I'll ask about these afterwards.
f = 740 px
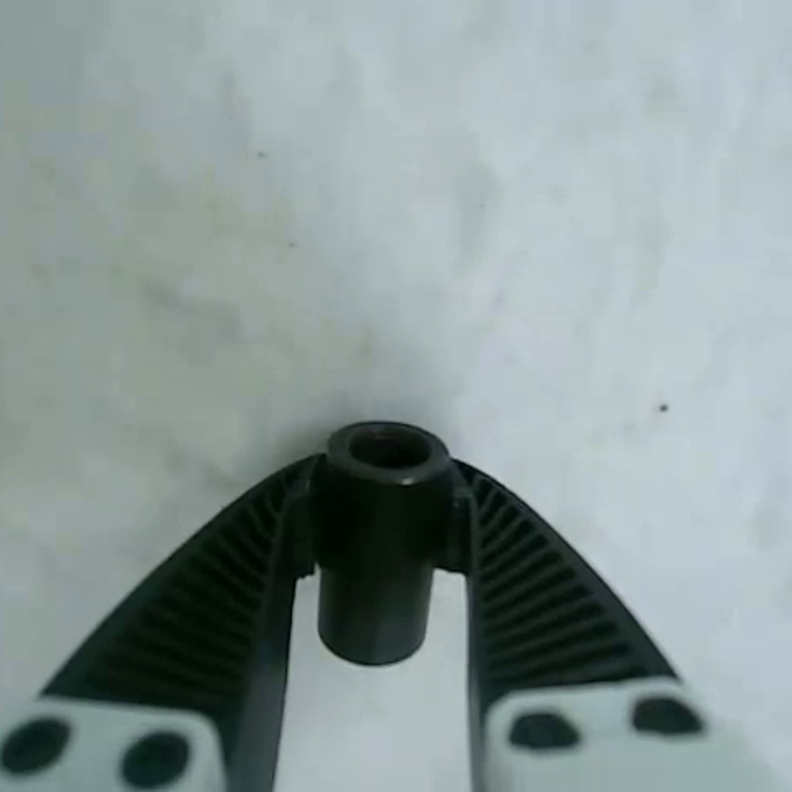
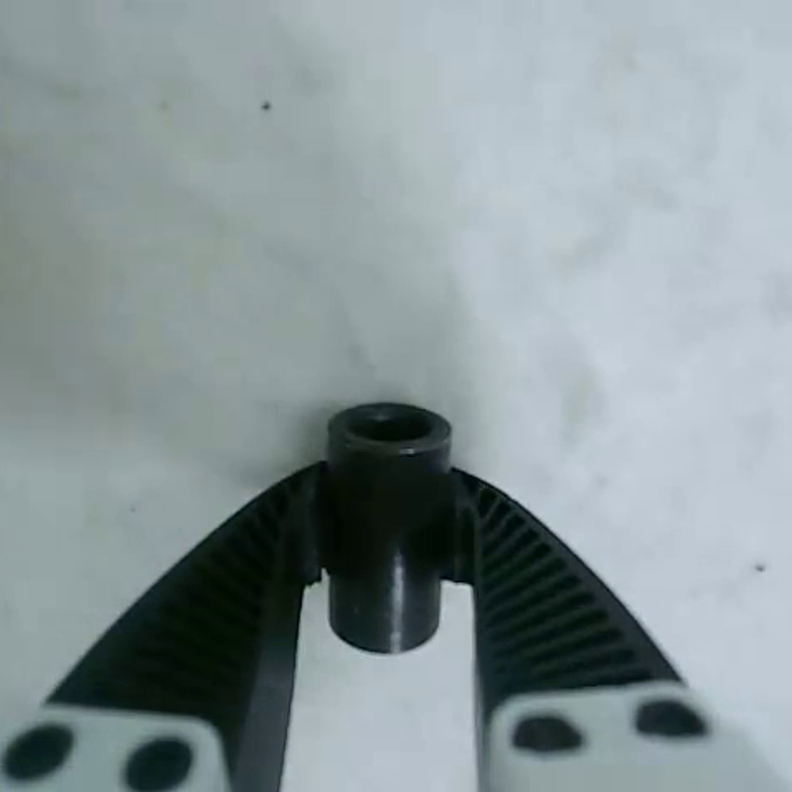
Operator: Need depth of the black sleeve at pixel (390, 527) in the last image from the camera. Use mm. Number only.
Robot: 118
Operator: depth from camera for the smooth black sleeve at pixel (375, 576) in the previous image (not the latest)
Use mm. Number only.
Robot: 119
